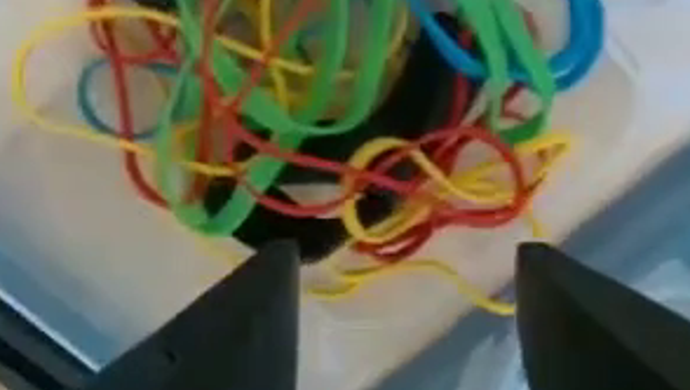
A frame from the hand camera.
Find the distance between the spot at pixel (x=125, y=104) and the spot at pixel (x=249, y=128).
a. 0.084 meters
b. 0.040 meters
b.
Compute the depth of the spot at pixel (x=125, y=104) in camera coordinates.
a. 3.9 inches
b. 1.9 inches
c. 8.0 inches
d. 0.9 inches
c.
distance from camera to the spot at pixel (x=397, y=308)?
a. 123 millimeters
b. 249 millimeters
b.
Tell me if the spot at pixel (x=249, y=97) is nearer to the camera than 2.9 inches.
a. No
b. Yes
a.
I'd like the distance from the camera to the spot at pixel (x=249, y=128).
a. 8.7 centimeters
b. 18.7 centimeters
b.
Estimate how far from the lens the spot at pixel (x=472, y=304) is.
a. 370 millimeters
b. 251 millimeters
b.
